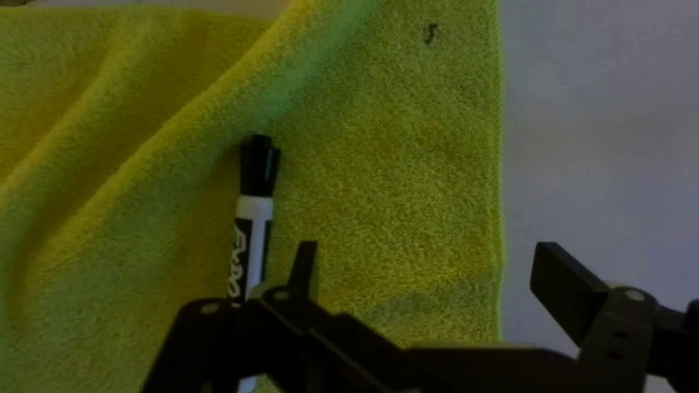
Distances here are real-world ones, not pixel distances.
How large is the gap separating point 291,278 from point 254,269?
67mm

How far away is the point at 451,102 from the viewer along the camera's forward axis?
7.67 inches

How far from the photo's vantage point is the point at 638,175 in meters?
0.198

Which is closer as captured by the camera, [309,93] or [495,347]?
[495,347]

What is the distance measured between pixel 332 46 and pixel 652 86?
0.157 m

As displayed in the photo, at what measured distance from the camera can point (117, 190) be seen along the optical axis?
18.9 centimetres

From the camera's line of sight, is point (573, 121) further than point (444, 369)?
Yes

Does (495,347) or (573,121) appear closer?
(495,347)

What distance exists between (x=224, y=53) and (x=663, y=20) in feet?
0.696

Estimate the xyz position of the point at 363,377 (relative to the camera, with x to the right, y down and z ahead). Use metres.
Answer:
(0.002, 0.035, 0.079)

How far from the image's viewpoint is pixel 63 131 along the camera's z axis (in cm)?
18.9

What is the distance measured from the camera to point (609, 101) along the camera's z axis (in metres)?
0.196

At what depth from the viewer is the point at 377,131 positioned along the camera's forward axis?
196 mm

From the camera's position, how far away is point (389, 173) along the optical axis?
197 mm

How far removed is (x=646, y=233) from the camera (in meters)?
0.200

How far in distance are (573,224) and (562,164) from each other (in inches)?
1.20

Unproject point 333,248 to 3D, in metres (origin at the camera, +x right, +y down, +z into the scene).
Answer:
(-0.009, 0.025, 0.199)
